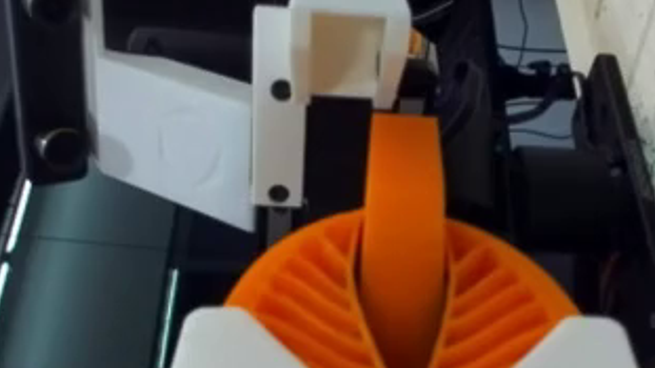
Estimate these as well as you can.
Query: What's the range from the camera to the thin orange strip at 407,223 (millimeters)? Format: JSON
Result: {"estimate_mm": 148}
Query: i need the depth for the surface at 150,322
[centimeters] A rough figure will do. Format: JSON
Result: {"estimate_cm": 331}
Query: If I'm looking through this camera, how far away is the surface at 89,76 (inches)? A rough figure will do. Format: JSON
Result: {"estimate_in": 14}
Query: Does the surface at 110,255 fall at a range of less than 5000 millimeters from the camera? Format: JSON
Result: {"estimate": true}
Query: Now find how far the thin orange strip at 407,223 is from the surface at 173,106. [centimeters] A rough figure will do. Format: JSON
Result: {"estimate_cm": 20}
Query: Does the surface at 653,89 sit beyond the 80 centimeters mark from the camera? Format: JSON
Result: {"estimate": false}
